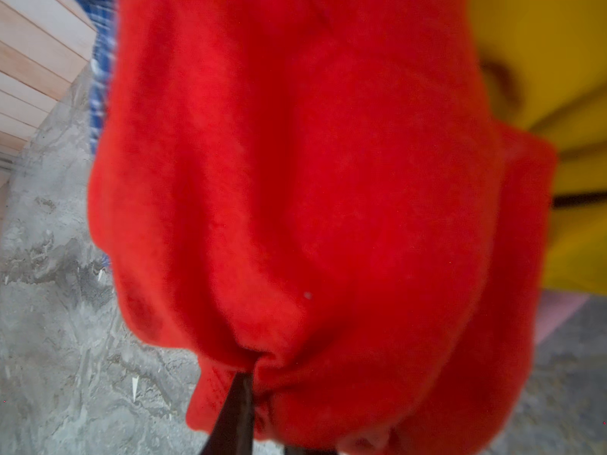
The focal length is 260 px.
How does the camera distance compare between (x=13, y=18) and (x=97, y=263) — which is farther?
(x=13, y=18)

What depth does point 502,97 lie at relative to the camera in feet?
0.234

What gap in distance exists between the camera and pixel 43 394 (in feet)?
0.930

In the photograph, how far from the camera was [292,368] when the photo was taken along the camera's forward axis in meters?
0.072

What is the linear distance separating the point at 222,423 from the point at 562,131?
0.365ft

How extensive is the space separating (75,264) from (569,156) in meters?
0.433

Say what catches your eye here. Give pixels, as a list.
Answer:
- cloth (314, 197)

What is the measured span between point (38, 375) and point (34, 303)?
0.350 feet

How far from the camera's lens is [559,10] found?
6.1 centimetres

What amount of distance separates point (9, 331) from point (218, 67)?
61.6 centimetres

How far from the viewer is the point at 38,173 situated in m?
0.432

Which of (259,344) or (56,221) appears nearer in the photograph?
(259,344)

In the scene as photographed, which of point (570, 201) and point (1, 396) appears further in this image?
point (1, 396)

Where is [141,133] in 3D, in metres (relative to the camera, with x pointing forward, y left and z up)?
(0.058, 0.040, 0.022)

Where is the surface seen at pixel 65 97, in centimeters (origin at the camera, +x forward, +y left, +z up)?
(42.2, 45.0, 23.2)

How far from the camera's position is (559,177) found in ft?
0.253

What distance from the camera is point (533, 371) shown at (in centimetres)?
11.3

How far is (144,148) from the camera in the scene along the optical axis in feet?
0.192
